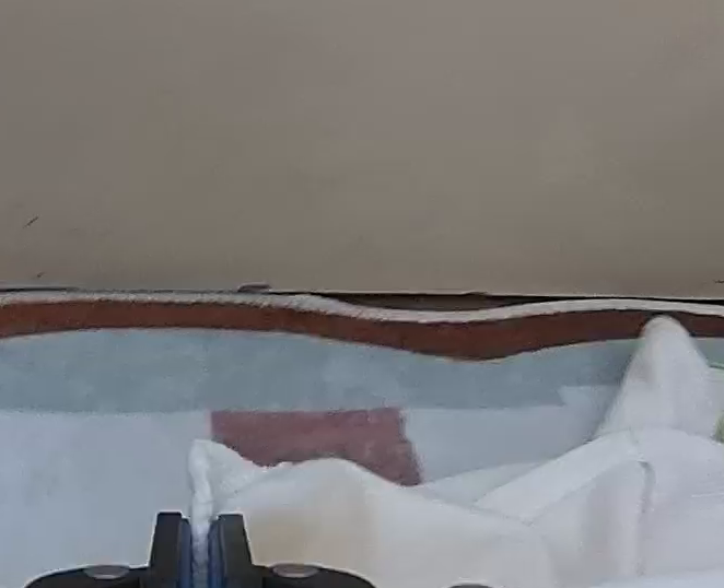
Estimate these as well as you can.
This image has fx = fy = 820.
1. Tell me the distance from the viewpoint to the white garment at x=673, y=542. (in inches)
I'd say 10.1in.
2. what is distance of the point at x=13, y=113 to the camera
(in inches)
10.1in, roughly.
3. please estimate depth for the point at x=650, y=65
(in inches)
Its depth is about 12.3in.
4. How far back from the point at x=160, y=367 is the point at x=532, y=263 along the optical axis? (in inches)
Looks like 3.5in.
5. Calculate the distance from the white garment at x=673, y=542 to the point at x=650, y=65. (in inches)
Best guess: 7.3in.
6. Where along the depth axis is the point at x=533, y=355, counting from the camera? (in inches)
Depth: 12.9in.
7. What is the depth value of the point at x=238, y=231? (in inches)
Close to 12.2in.
